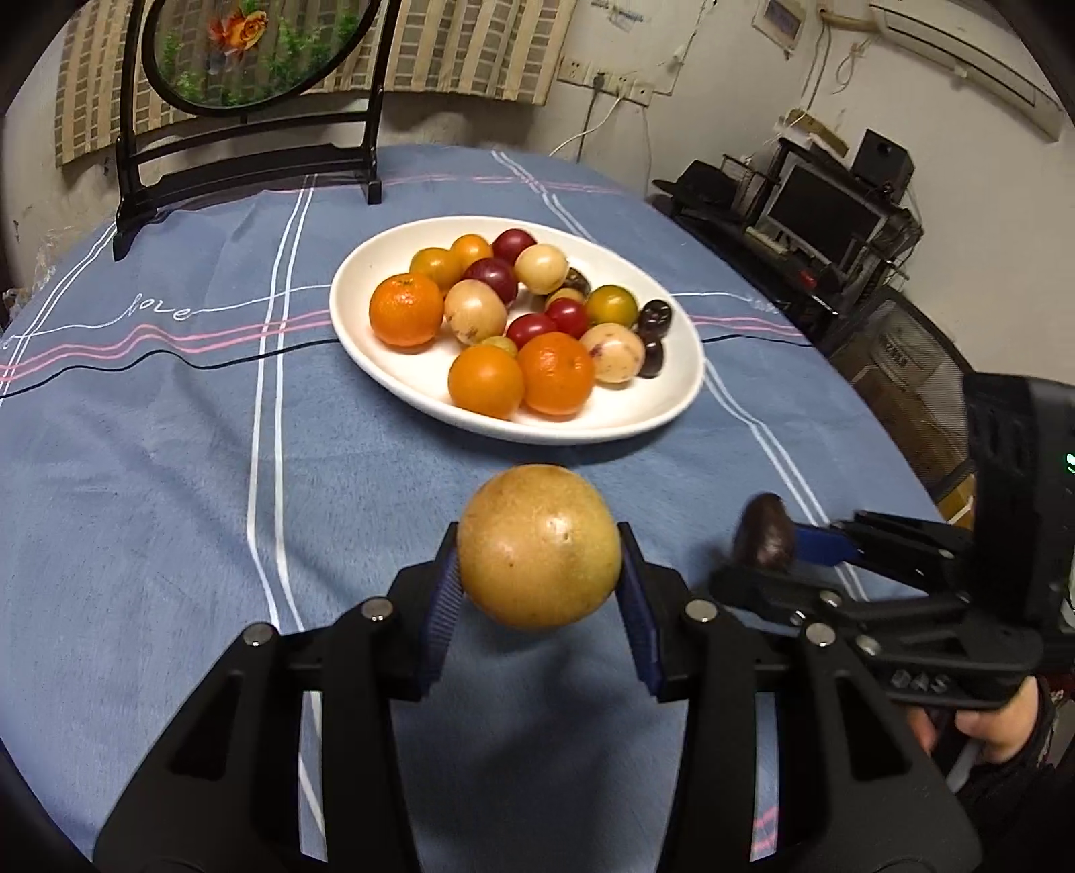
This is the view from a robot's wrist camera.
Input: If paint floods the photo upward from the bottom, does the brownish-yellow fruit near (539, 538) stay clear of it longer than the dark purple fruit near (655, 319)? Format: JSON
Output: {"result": "no"}
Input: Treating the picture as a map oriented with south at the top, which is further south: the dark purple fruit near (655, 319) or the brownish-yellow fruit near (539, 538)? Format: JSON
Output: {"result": "the dark purple fruit"}
